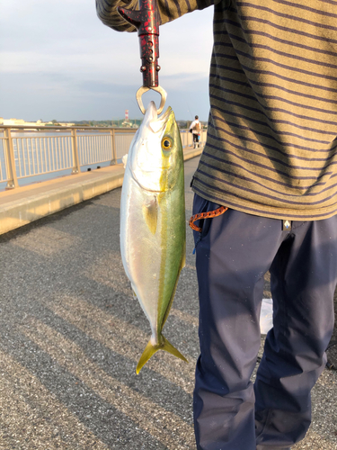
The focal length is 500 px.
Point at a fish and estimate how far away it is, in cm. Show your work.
Location: (155, 223)
Edge pixels: (138, 372), (155, 104)
Size in the image = √((155 - 138)² + (372 - 104)²) = 269 px
Real size ≈ 51.1 cm
Depth = focal length × real size / size in the image = 500 × 51.1 / 269 = 95.0 cm
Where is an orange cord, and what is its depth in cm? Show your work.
Location: (206, 216)
Edge pixels: (190, 225), (227, 208)
Size in the image = √((227 - 190)² + (225 - 208)²) = 41 px
Real size ≈ 7.6 cm
Depth = focal length × real size / size in the image = 500 × 7.6 / 41 = 92.7 cm
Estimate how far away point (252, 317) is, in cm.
95.1
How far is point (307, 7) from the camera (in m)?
0.855
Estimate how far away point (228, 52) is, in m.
0.917
